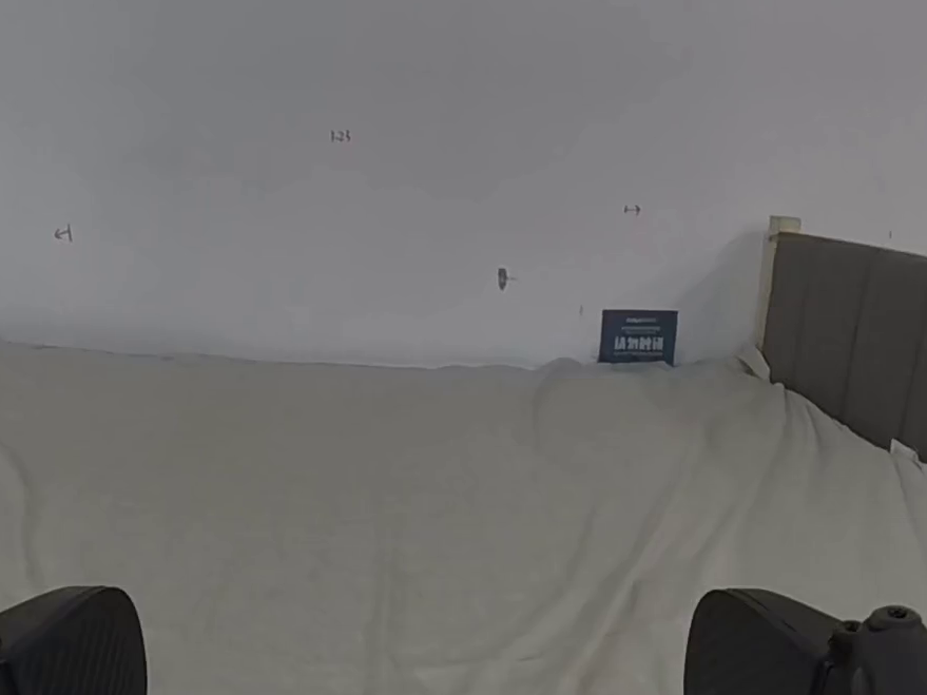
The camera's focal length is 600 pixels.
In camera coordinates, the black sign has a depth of 124.9 cm.
